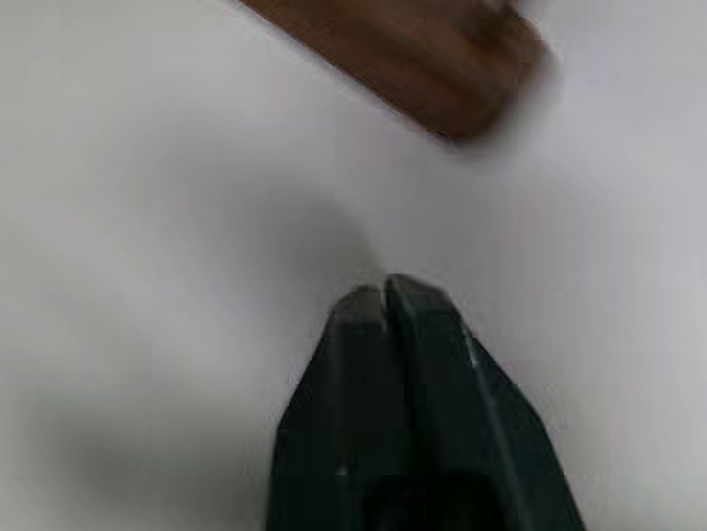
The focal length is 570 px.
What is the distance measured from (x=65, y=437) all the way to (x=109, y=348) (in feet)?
0.053

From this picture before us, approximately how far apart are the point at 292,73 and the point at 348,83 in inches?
0.49

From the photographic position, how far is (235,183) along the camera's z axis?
0.111m

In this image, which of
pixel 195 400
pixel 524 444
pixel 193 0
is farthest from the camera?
pixel 193 0

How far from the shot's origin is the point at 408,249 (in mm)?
110

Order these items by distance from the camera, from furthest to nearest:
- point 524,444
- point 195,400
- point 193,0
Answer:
point 193,0 → point 195,400 → point 524,444

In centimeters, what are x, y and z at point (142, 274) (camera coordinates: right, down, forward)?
(-3.9, 0.2, 10.2)

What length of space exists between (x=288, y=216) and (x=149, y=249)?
0.027 m

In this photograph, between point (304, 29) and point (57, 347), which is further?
point (304, 29)

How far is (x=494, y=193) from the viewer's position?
4.63 inches

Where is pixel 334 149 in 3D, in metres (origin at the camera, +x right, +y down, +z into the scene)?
(-0.004, -0.024, 0.117)

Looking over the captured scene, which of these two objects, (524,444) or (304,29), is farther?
(304,29)

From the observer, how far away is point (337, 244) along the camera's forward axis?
10.9 cm

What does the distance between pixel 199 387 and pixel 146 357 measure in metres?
0.011

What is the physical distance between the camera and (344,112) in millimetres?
121

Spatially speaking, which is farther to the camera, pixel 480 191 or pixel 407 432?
pixel 480 191

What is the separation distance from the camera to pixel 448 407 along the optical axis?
0.063 m

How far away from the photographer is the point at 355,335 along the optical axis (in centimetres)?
7.2

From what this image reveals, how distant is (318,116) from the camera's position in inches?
4.72

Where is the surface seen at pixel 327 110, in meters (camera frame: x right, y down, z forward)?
(-0.006, -0.033, 0.121)

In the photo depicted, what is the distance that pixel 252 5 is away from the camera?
0.134 m
